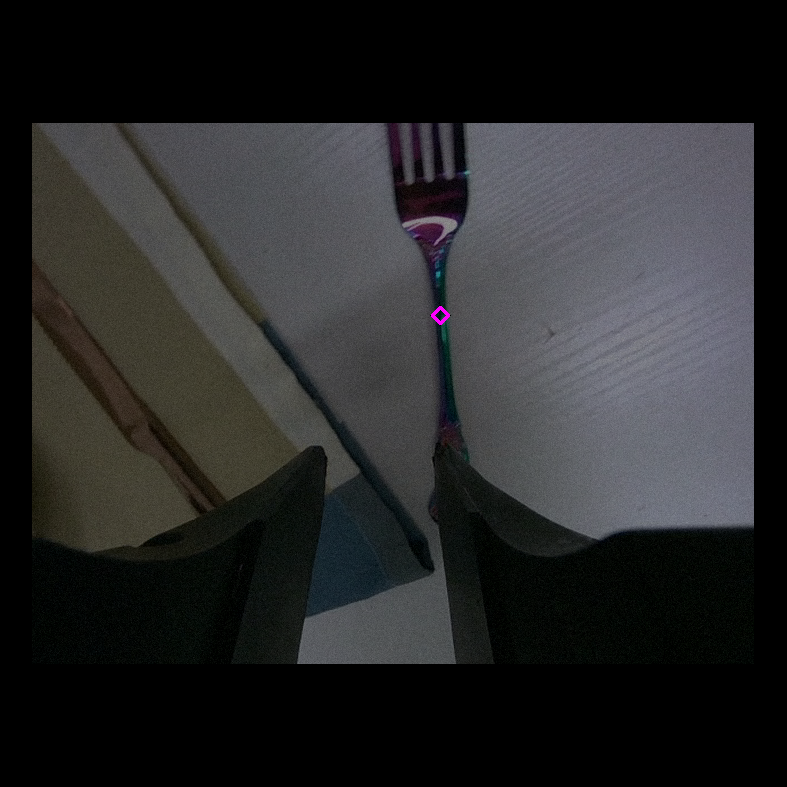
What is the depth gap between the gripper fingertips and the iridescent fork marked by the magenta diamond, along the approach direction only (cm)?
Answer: around 5.4 cm
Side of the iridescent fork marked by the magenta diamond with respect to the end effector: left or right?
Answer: right
